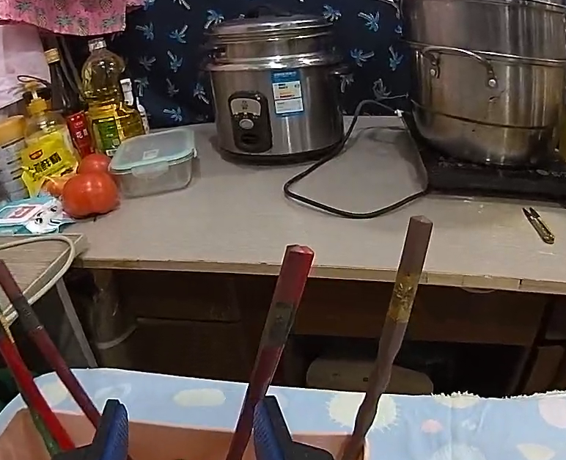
How much distance lies between pixel (77, 152) and pixel (381, 178), point to point?
(1) 98 cm
(2) 31 cm
(3) 56 cm
Answer: 3
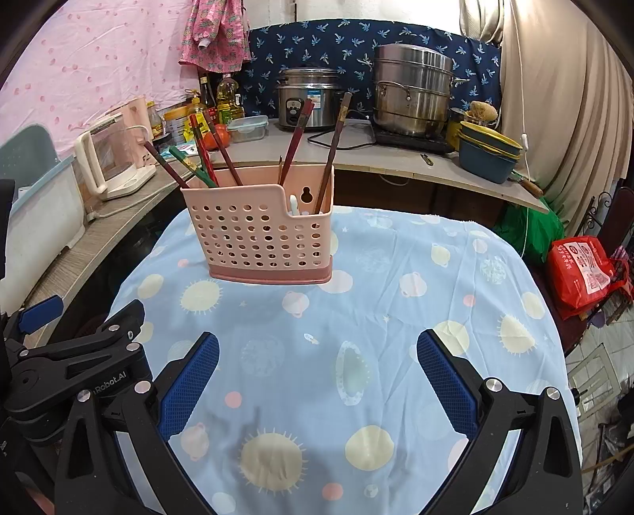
How much distance lies between pixel (257, 173) and pixel (181, 250), point to point?
(1) 21 cm
(2) 41 cm
(3) 79 cm
(4) 11 cm
Answer: 1
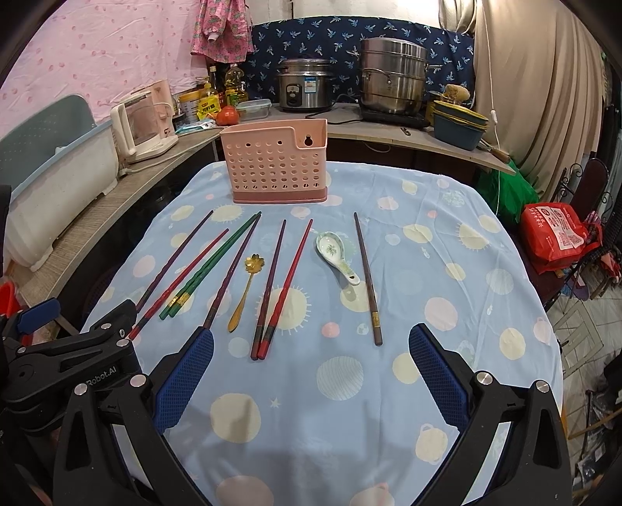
How much distance lies between pixel (347, 194) and pixel (491, 194), point to point?
(1) 75 cm
(2) 27 cm
(3) 45 cm
(4) 125 cm
Answer: 1
